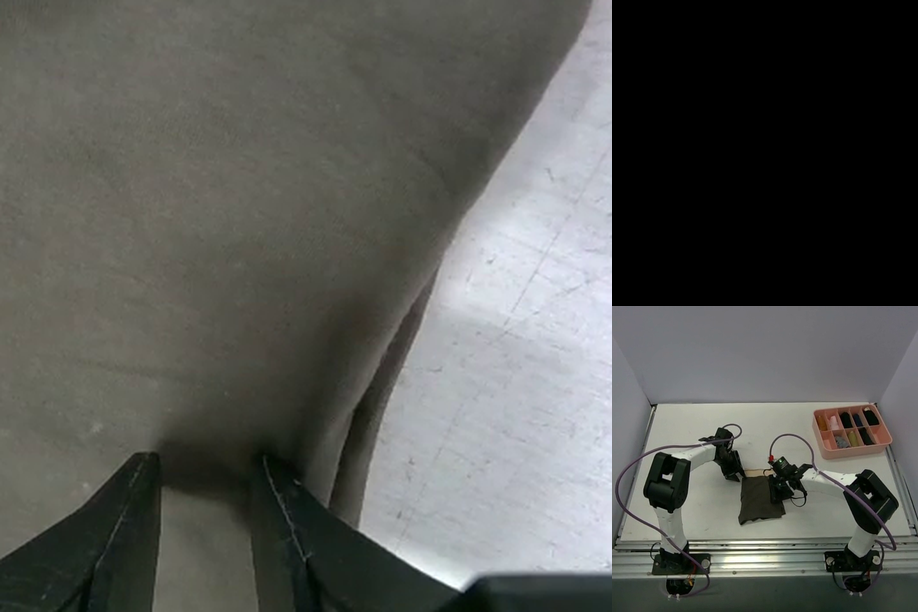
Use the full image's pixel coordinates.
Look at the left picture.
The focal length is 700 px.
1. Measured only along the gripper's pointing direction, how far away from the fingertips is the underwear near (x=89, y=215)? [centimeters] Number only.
2.3
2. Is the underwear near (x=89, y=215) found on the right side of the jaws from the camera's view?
no
